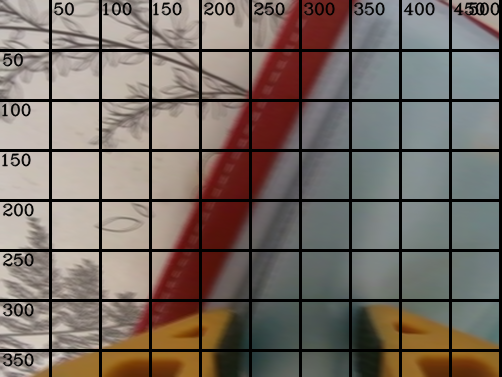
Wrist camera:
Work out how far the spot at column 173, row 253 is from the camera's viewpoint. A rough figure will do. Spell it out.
four inches
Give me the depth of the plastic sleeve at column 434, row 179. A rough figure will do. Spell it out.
three inches
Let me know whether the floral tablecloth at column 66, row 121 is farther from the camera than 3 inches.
yes
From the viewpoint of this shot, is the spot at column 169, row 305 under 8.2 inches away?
yes
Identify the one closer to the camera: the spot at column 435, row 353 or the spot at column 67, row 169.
the spot at column 435, row 353
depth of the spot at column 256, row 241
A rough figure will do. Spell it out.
four inches
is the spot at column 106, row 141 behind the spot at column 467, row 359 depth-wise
yes
